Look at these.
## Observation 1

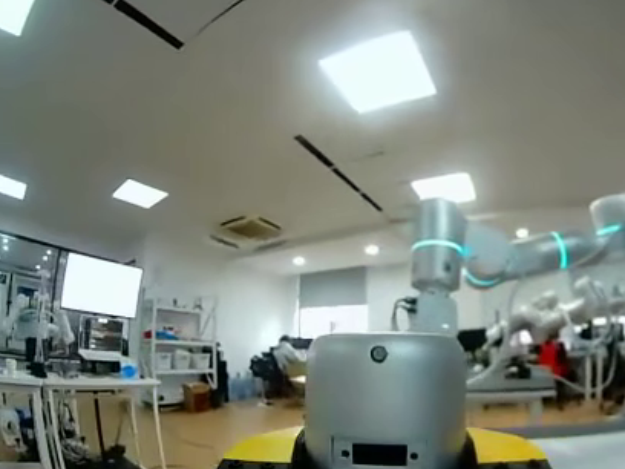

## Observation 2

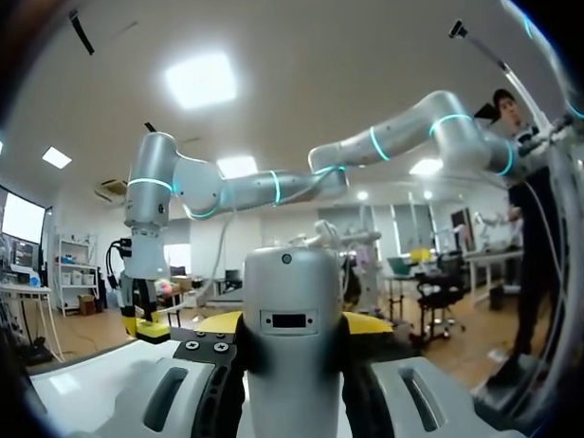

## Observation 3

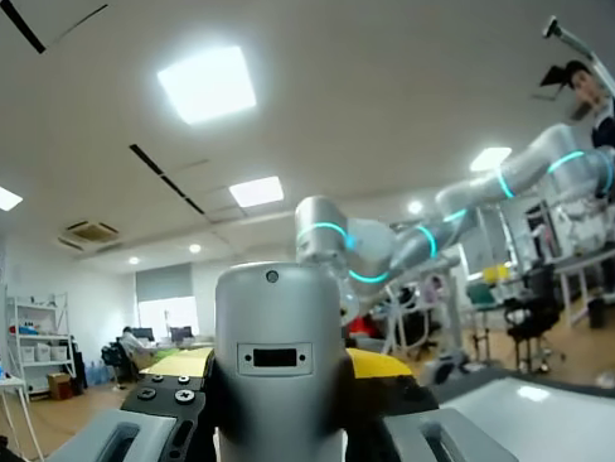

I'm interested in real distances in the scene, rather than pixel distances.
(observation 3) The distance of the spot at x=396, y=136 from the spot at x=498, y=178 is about 2.5 m.
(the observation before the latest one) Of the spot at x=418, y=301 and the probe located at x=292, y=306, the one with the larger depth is the spot at x=418, y=301.
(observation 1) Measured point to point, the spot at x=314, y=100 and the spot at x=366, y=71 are 0.5 m apart.
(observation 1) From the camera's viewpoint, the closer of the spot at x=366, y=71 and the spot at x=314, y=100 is the spot at x=366, y=71.
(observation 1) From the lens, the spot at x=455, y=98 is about 2.1 m away.
